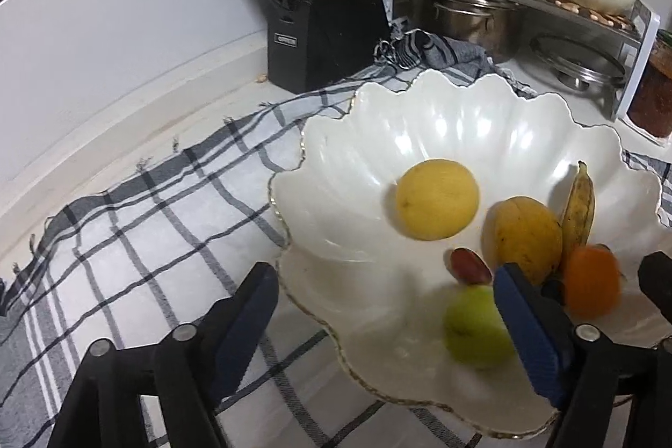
Q1. Given a maximum jaw aperture of 3 cm, is the yellow fruit seen at column 438, row 193 narrow enough to be grasped between the jaws? Reply YES or NO.
A1. NO

Q2. For the small banana to end up at the white scalloped bowl seen at column 378, row 287, does it shift right or left?
A2. left

Q3. Given the small banana, is the white scalloped bowl seen at column 378, row 287 down or up from it in the picture?
A3. down

Q4. Compared to the yellow fruit seen at column 438, row 193, is the small banana more to the left or to the right in this photo?
A4. right

Q5. is the white scalloped bowl seen at column 378, row 287 down or up from the yellow fruit seen at column 438, row 193 in the photo? one word answer
A5. down

